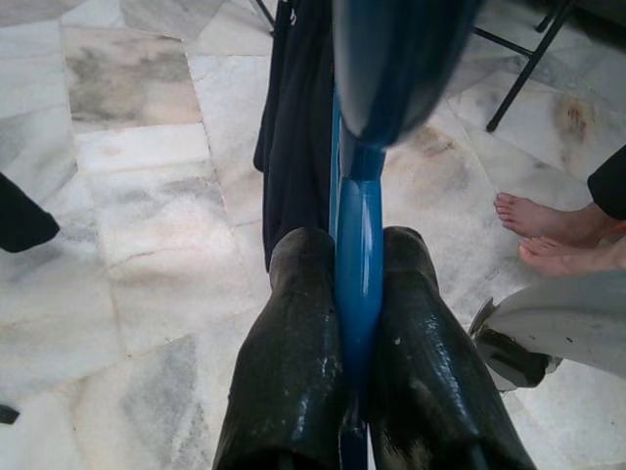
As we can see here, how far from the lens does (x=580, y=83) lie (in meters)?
1.079

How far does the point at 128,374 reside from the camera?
0.736 metres

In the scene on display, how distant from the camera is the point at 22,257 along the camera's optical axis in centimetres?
80.5

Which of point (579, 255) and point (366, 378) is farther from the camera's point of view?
point (579, 255)

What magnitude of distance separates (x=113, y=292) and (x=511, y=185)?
0.933 m

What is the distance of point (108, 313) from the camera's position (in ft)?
2.541

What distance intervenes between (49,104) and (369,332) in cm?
115.8

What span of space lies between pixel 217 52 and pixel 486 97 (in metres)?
0.731

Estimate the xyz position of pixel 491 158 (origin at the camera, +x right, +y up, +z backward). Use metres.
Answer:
(0.443, 0.197, -0.977)

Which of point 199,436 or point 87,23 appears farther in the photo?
point 87,23

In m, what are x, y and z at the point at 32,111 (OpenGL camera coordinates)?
(-0.685, 0.306, -0.944)

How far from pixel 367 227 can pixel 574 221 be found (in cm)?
95.8

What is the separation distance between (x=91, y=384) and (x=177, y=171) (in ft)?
1.551

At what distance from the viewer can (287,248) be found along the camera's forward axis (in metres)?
0.088

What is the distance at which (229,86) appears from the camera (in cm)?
100.8

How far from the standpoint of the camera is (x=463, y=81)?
106.0cm

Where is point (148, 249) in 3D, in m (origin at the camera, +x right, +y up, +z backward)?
(-0.353, -0.026, -0.832)

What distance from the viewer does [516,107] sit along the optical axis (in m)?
1.037

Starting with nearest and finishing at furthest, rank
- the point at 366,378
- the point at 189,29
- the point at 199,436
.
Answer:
the point at 366,378, the point at 199,436, the point at 189,29

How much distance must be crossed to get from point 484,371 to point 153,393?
0.792 metres

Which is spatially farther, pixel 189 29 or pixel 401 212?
pixel 189 29

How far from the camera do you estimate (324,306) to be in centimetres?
6.6

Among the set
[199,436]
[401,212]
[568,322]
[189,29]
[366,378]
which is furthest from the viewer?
[189,29]
